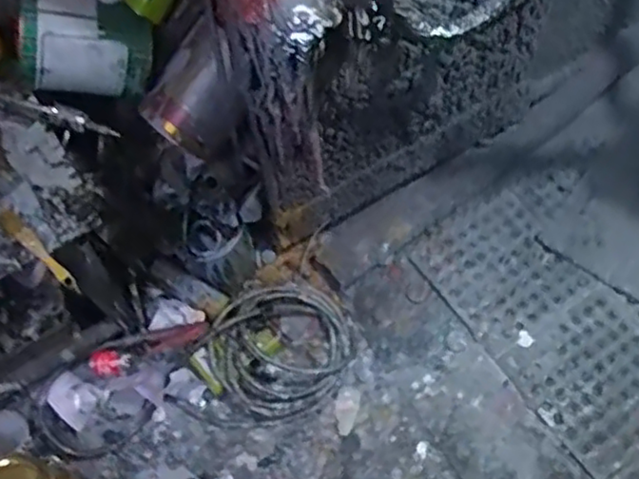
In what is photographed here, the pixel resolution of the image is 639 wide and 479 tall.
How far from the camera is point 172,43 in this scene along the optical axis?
123.8 centimetres

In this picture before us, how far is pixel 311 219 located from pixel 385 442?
1.721 feet

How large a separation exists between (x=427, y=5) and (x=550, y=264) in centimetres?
75.7

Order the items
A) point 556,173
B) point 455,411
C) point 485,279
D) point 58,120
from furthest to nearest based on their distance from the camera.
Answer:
point 556,173 → point 485,279 → point 455,411 → point 58,120

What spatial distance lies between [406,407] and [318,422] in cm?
19.8

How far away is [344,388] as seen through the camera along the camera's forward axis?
1508 millimetres

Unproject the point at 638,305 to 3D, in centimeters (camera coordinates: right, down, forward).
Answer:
(74.1, 15.3, 158.1)

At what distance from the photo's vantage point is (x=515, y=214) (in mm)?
1701

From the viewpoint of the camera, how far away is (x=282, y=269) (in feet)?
5.438

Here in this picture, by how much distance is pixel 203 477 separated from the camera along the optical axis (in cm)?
142.8

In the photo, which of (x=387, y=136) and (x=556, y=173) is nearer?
(x=387, y=136)

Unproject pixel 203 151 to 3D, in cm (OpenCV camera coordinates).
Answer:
(-21.9, -16.6, 128.1)

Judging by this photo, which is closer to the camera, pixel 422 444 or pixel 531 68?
pixel 422 444

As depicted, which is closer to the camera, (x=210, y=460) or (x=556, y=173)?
(x=210, y=460)

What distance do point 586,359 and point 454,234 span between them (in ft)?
1.399

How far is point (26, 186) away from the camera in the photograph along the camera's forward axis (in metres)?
1.077

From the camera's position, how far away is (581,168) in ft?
5.874

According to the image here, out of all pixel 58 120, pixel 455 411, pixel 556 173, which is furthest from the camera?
pixel 556 173

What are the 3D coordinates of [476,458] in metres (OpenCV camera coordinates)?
(0.329, 0.458, 1.424)

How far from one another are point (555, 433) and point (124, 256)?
3.252ft

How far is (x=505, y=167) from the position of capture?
1.774 metres

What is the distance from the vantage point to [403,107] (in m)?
1.405

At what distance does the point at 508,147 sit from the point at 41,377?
4.144 feet
